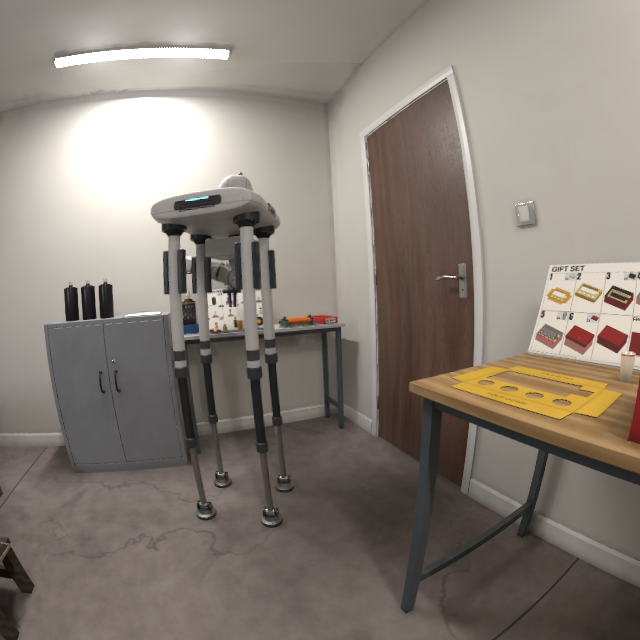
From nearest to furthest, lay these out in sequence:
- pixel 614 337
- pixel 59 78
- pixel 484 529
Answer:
1. pixel 614 337
2. pixel 484 529
3. pixel 59 78

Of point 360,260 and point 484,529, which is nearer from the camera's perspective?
point 484,529

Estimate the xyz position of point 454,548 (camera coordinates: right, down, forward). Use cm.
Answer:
(51.5, 87.5, 97.2)

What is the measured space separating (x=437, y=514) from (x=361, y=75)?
8.723ft

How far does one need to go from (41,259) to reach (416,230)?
7.855ft

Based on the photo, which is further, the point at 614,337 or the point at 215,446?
the point at 215,446

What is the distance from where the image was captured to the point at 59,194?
1.654 m

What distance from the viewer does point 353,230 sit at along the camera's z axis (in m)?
2.200

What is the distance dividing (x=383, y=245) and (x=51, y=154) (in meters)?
2.437

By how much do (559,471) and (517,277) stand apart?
29.41 inches

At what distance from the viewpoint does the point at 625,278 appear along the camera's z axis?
1.997 ft

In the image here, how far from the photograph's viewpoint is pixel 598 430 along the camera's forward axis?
0.322m

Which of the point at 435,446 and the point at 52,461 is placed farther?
the point at 52,461

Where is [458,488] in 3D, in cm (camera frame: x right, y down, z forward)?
(68.4, 83.3, 137.8)

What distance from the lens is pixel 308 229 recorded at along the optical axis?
239.4 centimetres

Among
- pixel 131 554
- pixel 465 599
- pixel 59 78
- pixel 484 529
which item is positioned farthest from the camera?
pixel 59 78

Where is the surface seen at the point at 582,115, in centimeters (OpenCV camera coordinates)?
(86.1, -67.1, 68.1)

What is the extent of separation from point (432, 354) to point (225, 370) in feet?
4.590

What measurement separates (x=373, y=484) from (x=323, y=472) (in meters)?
0.296

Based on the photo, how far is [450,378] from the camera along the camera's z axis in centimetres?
67.0

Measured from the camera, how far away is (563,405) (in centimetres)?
43.1

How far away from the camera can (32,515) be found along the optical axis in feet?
3.145

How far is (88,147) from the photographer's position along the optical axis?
1698 millimetres
